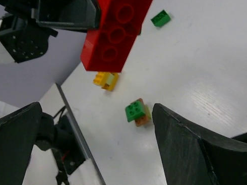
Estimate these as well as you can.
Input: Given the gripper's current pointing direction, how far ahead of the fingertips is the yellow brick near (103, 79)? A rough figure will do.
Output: Around 29 cm forward.
